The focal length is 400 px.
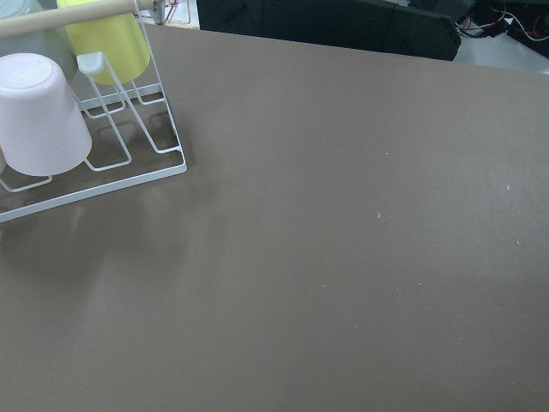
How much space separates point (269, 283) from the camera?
0.406 metres

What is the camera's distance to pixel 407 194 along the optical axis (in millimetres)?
462

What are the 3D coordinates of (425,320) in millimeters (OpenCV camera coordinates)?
(149, 111, 395)

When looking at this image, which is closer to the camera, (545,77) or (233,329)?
(233,329)

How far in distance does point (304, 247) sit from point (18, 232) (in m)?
0.303

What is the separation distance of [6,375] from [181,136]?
30.0 centimetres

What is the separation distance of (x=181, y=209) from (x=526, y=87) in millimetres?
492

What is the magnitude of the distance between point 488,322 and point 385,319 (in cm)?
10.4

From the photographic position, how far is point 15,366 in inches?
14.14

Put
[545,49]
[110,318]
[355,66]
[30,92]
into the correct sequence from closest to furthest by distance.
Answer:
[30,92]
[110,318]
[355,66]
[545,49]

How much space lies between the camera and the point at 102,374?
35.9cm

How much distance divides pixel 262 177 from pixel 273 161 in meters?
0.025

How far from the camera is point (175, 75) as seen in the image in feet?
1.740

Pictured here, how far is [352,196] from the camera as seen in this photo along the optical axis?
45.8 centimetres

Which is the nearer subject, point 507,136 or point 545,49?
point 507,136

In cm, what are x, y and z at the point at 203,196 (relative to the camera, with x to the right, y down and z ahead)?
(-8.0, -1.3, 44.8)

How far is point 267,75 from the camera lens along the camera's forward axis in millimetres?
538

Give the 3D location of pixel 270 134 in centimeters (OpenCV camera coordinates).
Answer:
(-0.5, -9.1, 49.3)

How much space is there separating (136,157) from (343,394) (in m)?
0.336

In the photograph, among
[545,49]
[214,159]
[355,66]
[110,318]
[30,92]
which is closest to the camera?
[30,92]

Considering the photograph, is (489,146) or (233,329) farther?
(489,146)

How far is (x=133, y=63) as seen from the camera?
0.410 m

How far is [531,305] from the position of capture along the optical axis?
40.7 cm
